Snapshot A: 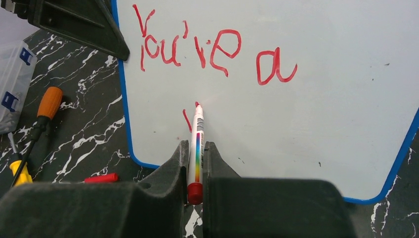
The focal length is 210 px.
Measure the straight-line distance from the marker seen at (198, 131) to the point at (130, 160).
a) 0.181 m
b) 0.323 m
a
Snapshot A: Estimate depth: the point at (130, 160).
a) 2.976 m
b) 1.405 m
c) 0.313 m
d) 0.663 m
c
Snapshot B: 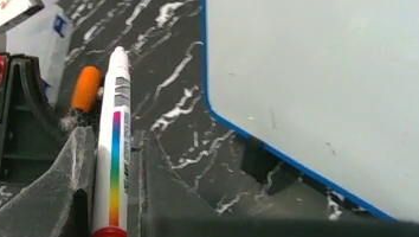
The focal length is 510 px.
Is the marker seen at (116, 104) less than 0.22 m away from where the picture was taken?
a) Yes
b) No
a
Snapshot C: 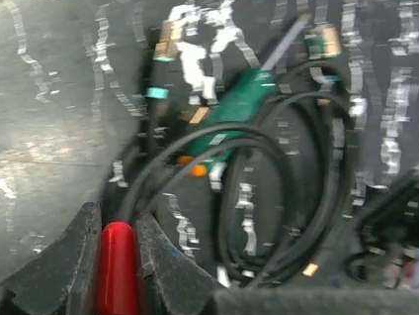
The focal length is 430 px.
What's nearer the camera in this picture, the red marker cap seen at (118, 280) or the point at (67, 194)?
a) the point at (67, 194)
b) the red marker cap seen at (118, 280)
b
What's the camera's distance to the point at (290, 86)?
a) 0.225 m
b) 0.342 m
b
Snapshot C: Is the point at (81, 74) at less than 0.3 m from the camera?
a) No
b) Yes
b
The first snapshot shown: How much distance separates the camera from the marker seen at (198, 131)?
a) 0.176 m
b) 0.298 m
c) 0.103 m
a
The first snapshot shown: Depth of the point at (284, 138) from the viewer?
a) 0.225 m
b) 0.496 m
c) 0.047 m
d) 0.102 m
a
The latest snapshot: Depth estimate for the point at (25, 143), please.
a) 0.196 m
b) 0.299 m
a
